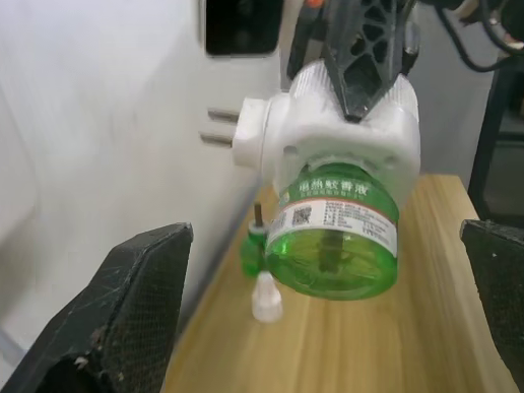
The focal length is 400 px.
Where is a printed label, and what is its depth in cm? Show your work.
Location: (328, 213)
Opposite edges: (276, 219), (396, 230)
Apparent size = sqrt((396 - 276)^2 + (230 - 219)^2) = 121 px
Actual size ≈ 3.6 cm
Depth = focal length * actual size / apparent size = 400 * 3.6 / 121 = 11.9 cm
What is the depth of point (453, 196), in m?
0.467
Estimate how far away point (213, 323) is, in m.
0.318
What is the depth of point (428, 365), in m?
0.277
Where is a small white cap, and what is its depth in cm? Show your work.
Location: (267, 299)
Opposite edges: (252, 297), (280, 297)
Apparent size = 280 - 252 = 28 px
Actual size ≈ 2.3 cm
Depth = focal length * actual size / apparent size = 400 * 2.3 / 28 = 32.9 cm
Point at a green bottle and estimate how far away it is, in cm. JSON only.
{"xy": [332, 236], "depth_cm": 11.0}
